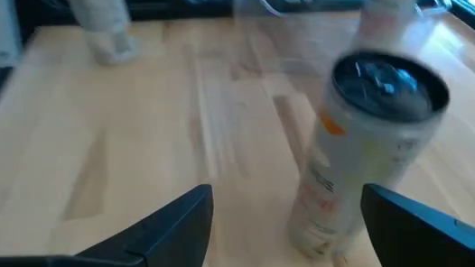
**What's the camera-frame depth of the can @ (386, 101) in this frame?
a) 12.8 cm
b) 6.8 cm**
a

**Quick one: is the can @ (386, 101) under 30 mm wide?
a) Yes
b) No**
b

